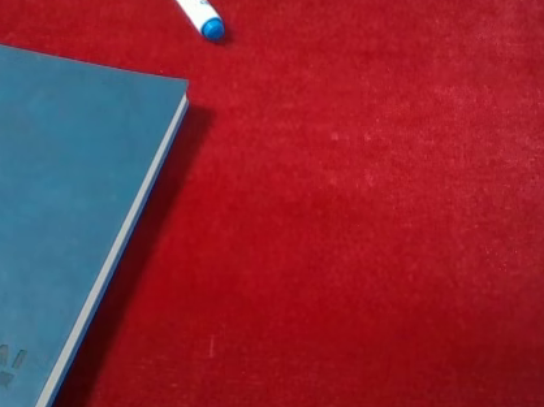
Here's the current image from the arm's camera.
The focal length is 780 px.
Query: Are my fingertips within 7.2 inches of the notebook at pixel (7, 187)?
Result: no
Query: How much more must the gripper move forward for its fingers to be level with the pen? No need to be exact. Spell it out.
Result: sixteen inches
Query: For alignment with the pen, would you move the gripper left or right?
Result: left
